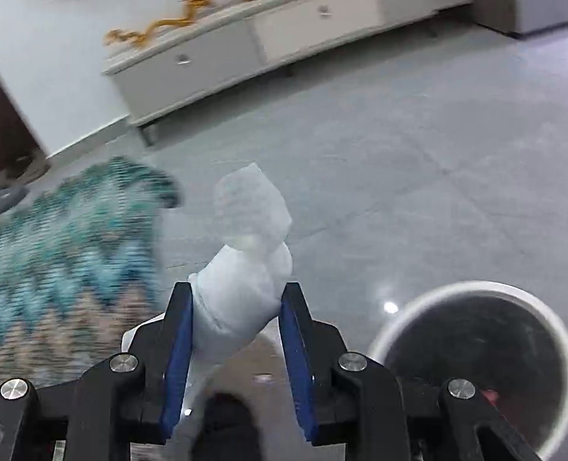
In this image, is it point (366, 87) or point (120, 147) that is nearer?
point (366, 87)

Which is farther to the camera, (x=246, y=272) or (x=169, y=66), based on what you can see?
(x=169, y=66)

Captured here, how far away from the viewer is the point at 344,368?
0.081 metres

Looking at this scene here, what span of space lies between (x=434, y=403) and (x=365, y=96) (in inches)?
55.24

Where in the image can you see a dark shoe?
(225,442)

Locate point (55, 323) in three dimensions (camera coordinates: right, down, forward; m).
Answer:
(-0.175, 0.077, 0.239)

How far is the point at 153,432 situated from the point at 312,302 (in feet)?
2.368

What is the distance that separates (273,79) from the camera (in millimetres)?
1687

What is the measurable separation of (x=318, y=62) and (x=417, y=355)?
1.595 m

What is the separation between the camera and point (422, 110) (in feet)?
3.817

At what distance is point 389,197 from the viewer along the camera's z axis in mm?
929

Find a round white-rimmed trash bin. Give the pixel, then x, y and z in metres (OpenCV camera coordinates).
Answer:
[475,353], at (0.271, 0.173, 0.443)

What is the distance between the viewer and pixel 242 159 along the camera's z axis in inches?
49.51

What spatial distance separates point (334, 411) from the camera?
73 millimetres

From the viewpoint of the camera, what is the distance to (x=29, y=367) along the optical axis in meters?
0.214

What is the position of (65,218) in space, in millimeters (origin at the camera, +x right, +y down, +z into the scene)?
(-237, -10, 349)

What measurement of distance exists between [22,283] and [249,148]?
1074mm

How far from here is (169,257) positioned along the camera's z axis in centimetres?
99.6
